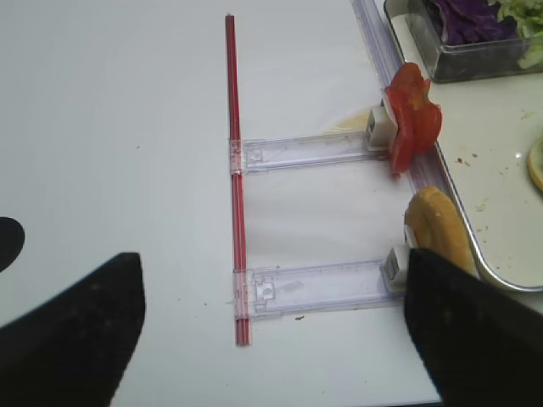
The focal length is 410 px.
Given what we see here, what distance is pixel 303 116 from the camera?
431 mm

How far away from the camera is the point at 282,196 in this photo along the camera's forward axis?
0.381m

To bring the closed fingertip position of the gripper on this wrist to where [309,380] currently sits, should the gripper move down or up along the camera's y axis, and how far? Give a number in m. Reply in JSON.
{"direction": "down", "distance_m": 0.111}

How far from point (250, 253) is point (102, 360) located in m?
0.258

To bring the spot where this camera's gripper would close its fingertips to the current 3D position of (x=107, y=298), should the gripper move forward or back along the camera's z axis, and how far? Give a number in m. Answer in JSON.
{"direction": "back", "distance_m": 0.024}

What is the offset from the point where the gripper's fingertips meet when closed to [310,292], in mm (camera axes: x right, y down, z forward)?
(29, 58, 209)

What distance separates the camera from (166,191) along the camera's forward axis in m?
0.391

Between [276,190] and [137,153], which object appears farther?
[137,153]

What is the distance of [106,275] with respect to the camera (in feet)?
0.327

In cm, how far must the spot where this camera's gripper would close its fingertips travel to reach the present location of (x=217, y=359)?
21.7

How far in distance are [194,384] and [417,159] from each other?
0.269 meters

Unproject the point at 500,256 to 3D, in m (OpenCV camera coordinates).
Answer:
(0.182, 0.058, 0.335)

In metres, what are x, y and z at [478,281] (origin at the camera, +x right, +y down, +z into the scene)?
(0.047, 0.022, 0.096)

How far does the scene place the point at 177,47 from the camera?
0.503 meters

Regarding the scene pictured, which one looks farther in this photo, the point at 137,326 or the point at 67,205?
the point at 67,205

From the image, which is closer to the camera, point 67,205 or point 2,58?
point 67,205

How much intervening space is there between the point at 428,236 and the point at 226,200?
180 mm

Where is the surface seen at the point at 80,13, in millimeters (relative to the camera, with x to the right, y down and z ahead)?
(-252, -223, 551)

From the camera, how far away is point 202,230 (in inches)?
14.43

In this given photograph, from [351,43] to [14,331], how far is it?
47.3cm

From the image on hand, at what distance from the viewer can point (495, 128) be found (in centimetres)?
40.5

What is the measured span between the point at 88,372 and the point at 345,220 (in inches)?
11.55

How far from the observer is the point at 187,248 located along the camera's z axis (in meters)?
0.358

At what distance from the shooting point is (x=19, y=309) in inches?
13.33

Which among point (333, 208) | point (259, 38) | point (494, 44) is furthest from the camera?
point (259, 38)

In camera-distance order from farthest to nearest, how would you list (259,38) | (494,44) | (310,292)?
1. (259,38)
2. (494,44)
3. (310,292)

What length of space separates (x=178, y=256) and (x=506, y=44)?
37.0cm
